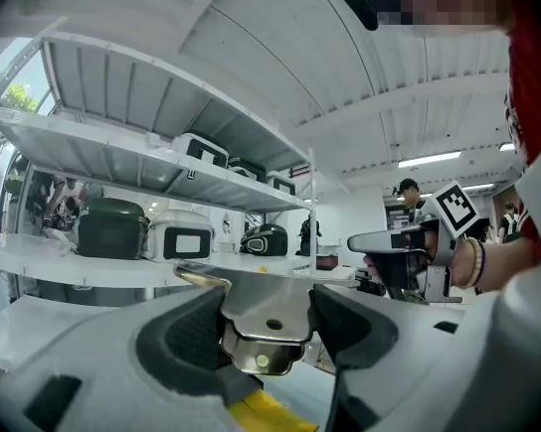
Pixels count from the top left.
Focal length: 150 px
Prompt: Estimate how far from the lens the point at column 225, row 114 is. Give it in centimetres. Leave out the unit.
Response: 75.6

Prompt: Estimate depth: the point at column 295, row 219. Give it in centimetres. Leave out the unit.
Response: 534.3

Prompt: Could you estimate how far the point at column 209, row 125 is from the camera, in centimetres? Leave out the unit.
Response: 84.9

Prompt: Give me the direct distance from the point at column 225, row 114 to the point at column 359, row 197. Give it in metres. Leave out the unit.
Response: 4.869

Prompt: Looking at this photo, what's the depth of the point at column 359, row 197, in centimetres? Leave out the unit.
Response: 445.8

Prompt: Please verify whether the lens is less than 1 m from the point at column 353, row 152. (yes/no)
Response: no

